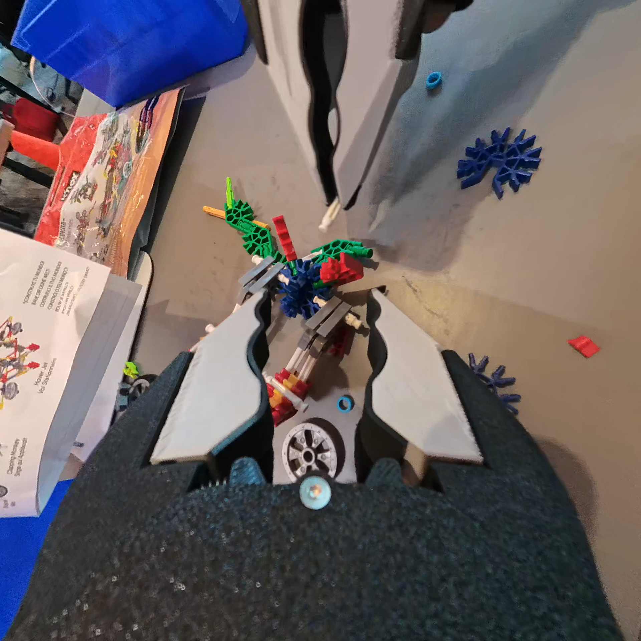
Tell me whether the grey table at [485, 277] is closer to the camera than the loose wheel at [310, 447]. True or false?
true
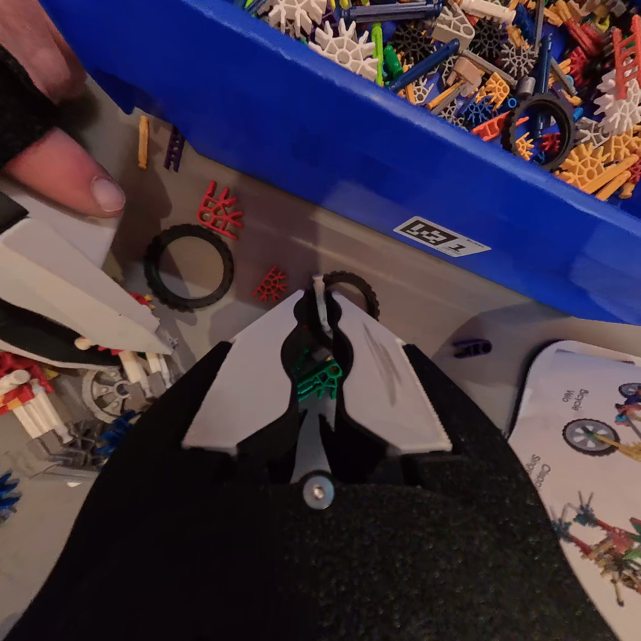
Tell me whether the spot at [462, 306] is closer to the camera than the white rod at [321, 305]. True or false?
false
